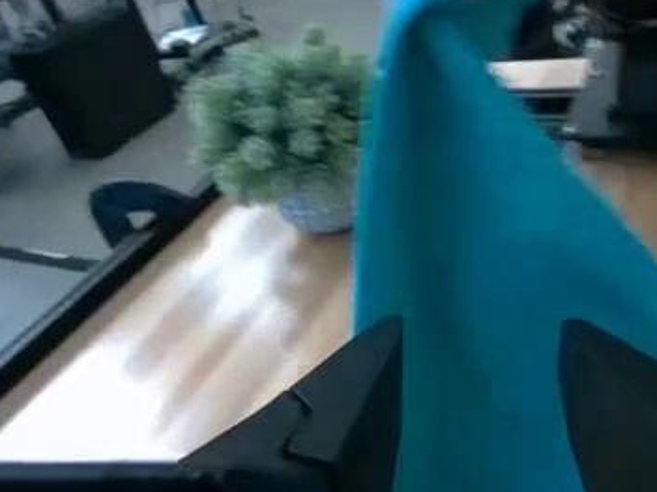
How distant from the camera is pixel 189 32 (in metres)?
3.750

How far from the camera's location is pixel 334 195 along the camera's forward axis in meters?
0.413

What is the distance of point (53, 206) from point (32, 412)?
8.711 ft

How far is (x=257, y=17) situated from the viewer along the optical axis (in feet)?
13.166

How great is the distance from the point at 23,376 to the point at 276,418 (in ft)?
1.434

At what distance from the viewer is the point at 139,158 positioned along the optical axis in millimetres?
3036

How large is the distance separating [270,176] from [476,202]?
10.49 inches

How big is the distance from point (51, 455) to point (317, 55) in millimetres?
288

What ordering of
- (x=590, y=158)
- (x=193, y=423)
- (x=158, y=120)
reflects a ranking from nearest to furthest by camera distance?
(x=193, y=423) → (x=590, y=158) → (x=158, y=120)

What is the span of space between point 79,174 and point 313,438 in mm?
3257

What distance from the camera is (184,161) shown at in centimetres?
285.0

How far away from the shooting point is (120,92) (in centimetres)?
312.6

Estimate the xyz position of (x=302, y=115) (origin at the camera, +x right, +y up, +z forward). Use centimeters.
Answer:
(-1.5, 8.1, 38.4)

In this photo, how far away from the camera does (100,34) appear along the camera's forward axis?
300.7 centimetres

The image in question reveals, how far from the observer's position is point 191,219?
22.24 inches

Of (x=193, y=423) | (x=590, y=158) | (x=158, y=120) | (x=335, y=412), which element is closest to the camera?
(x=335, y=412)

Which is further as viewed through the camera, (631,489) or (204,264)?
(204,264)

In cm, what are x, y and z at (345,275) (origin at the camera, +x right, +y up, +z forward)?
(1.3, -2.1, 43.3)

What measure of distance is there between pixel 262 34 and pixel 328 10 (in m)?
0.437

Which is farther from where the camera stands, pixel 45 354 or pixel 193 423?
pixel 45 354

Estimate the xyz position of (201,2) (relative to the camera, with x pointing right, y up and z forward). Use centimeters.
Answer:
(-81.7, 160.7, 418.9)

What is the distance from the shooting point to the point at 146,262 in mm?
531
